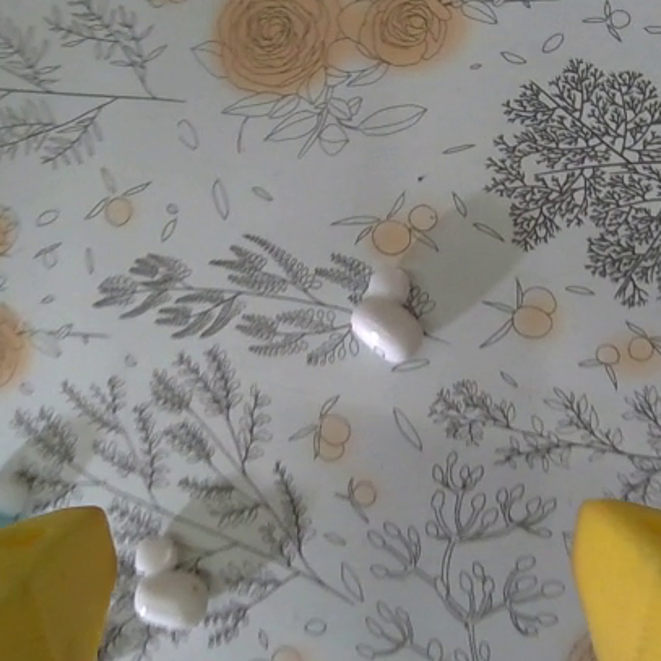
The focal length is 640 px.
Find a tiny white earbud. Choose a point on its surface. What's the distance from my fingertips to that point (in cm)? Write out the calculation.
Where the fingertips would meet: at (344, 535), depth ≈ 9.3 cm
Tiny white earbud: at (171, 601), depth ≈ 18.2 cm
Ahead = object depth − fingertip depth = 18.2 − 9.3 = 8.9 cm
Right of the fingertips ≈ -4.9 cm
Down from the fingertips ≈ 5.3 cm
Straight-line distance = √(ahead² + right² + down²) = √(8.9² + (-4.9)² + 5.3²) = 11.5 cm
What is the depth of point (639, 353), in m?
0.178
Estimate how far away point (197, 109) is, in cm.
20.7
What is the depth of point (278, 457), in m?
0.192
